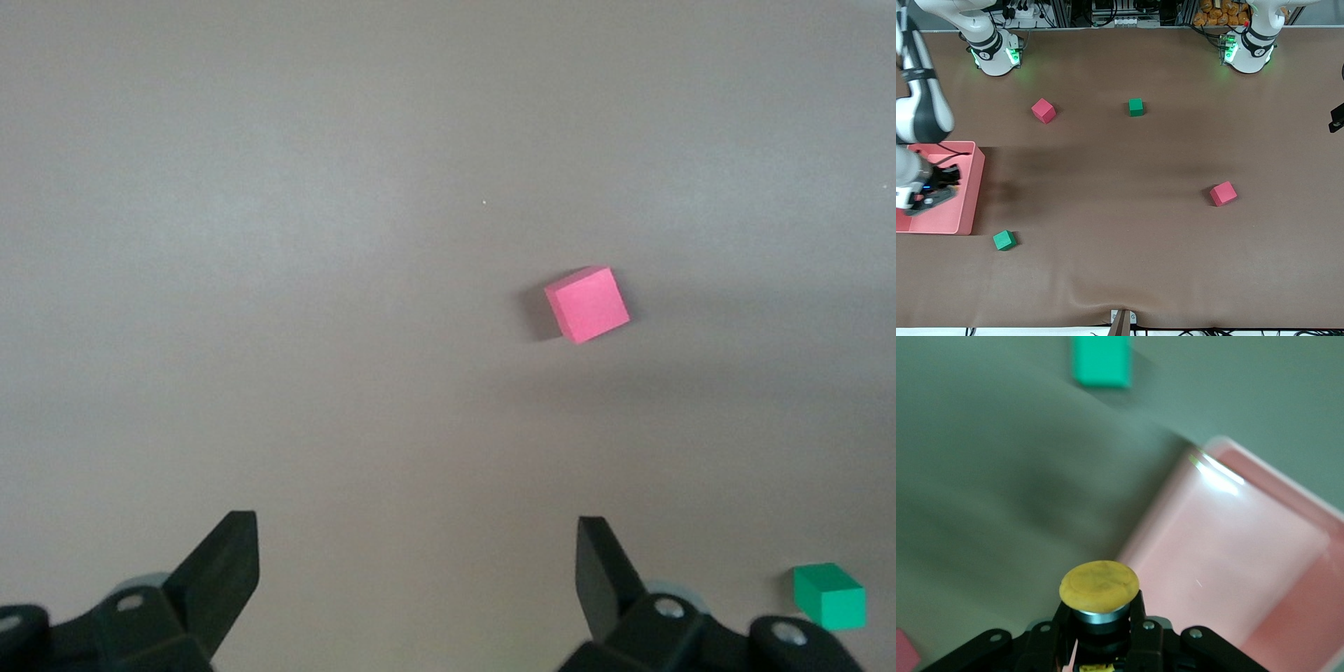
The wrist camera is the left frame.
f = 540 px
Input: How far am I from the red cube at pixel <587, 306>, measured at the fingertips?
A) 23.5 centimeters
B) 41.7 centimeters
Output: B
